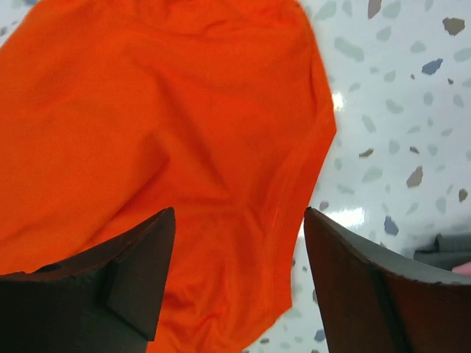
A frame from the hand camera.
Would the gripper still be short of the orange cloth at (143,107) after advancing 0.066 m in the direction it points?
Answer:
Yes.
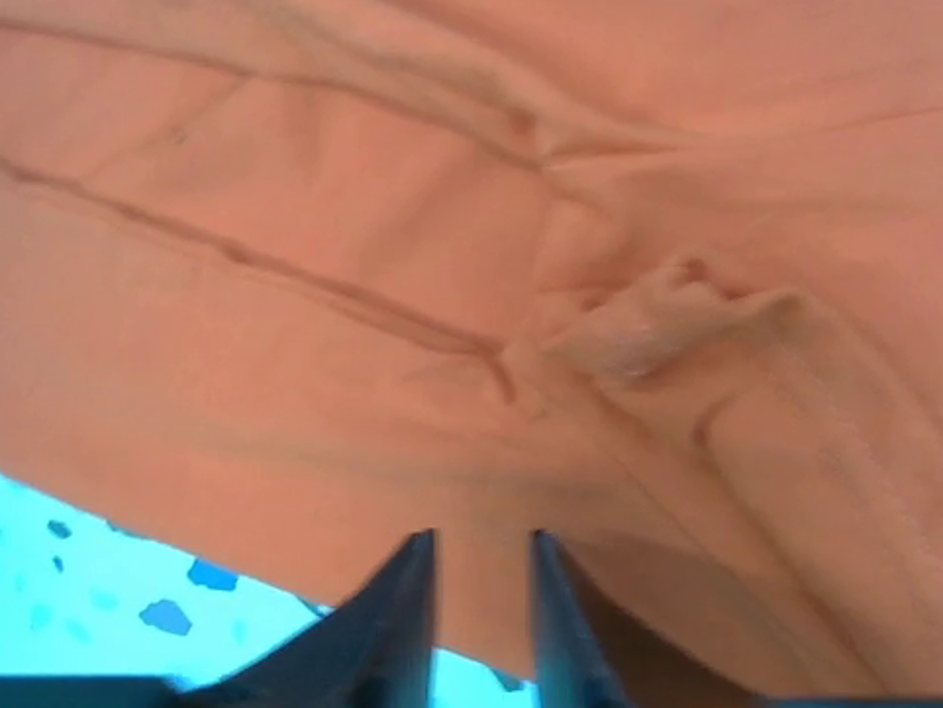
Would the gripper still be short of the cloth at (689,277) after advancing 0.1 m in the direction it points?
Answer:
No.
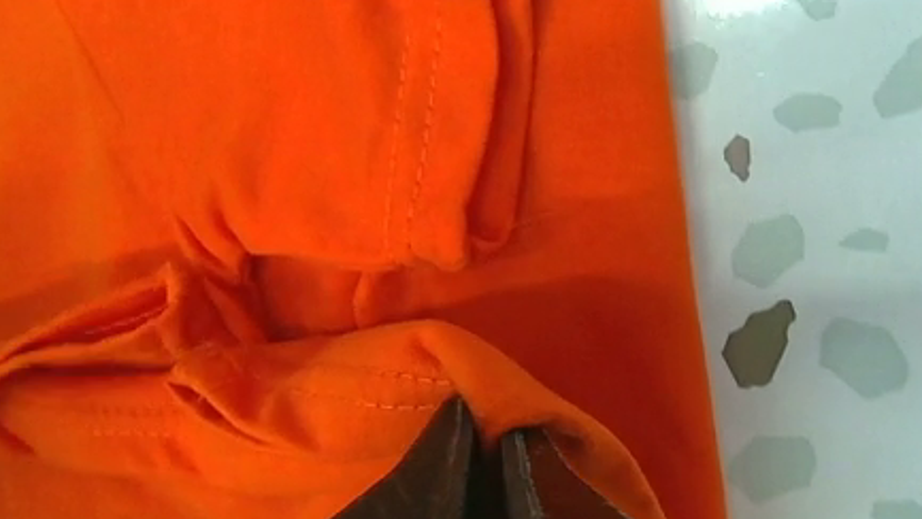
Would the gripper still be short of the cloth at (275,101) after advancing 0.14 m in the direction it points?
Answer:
No.
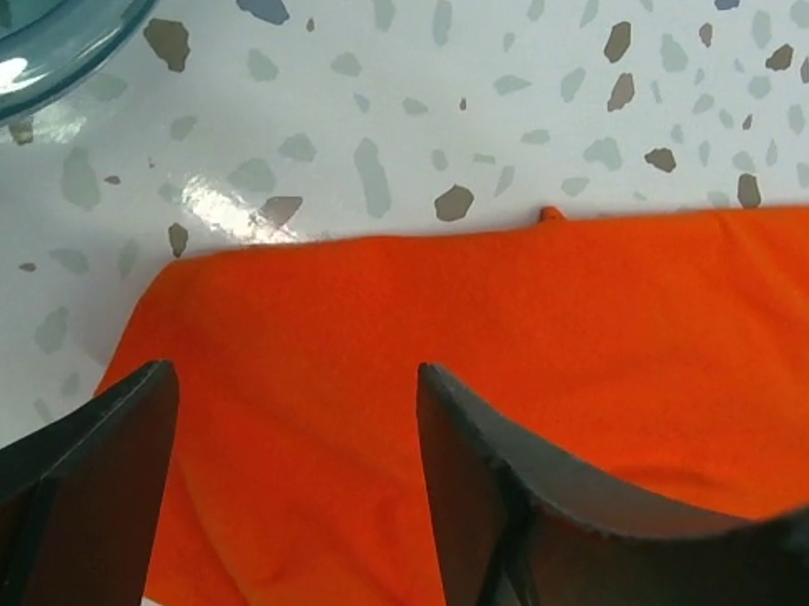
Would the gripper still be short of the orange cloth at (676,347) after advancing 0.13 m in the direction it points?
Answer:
No.
